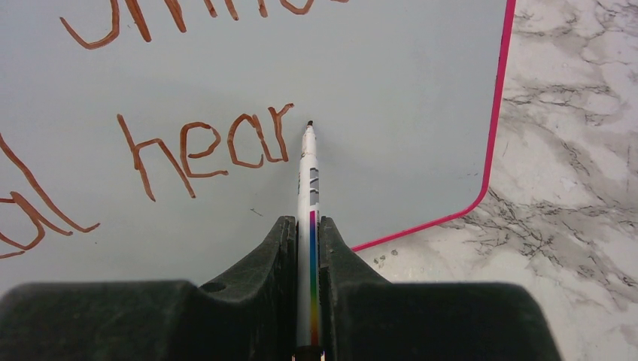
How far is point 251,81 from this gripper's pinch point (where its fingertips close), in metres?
0.083

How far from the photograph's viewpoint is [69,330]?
1.20 inches

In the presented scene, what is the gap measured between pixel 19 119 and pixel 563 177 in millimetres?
429

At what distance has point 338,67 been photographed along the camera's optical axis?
179 millimetres

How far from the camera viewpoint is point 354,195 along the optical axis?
23.2 centimetres

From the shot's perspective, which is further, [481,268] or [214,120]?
[481,268]

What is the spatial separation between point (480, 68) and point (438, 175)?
0.252 feet

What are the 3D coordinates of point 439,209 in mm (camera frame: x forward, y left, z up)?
(256, -92, -22)

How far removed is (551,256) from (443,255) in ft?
0.335

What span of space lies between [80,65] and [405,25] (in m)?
0.163

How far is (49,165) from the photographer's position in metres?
0.177

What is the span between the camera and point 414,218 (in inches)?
10.10

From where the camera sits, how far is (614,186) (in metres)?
0.324

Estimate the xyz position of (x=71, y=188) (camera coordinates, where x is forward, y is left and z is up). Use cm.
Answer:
(18.7, 14.5, -0.4)

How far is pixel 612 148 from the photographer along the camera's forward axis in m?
0.338

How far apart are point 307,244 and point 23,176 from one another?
17.0 cm

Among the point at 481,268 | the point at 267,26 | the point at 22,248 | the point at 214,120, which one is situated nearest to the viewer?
the point at 267,26

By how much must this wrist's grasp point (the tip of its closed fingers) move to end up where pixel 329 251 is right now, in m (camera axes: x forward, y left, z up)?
(-0.050, -0.008, -0.002)

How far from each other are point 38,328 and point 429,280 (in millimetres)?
296

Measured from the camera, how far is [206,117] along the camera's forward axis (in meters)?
0.180

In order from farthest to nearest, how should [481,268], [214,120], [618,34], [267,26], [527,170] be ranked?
[618,34] → [527,170] → [481,268] → [214,120] → [267,26]

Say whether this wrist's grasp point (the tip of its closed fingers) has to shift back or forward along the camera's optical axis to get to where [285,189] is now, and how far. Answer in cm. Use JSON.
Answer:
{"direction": "forward", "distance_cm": 6.8}

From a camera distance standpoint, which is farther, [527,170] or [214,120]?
[527,170]

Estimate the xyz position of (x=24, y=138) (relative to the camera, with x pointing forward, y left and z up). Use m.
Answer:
(0.167, 0.154, 0.022)

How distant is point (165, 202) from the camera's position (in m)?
0.205

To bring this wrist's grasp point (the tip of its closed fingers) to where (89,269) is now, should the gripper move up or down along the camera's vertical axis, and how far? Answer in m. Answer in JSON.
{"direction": "down", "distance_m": 0.041}
